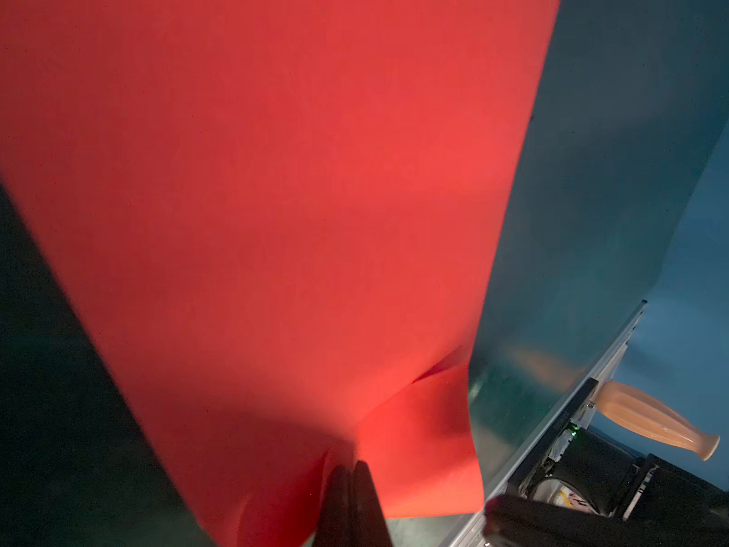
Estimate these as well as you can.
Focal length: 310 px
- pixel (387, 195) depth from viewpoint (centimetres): 6.3
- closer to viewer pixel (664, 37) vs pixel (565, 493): pixel (664, 37)
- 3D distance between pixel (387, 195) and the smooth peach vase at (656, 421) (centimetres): 59.0
